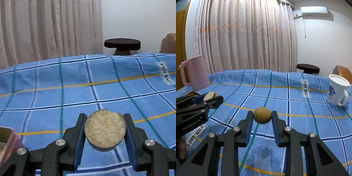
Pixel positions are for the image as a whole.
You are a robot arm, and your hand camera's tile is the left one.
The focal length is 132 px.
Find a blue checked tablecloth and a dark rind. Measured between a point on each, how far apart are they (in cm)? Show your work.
Blue checked tablecloth: pixel (81, 94), depth ≈ 32.0 cm
Dark rind: pixel (104, 133), depth ≈ 9.7 cm
Offset in the image plane ≈ 5.7 cm
Depth offset = 32.0 - 9.7 = 22.3 cm
Straight-line distance = √(offset in the image plane² + depth offset²) = √(5.7² + 22.3²) = 23.0 cm
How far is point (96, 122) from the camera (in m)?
0.10
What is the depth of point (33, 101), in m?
0.29
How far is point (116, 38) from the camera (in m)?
2.35
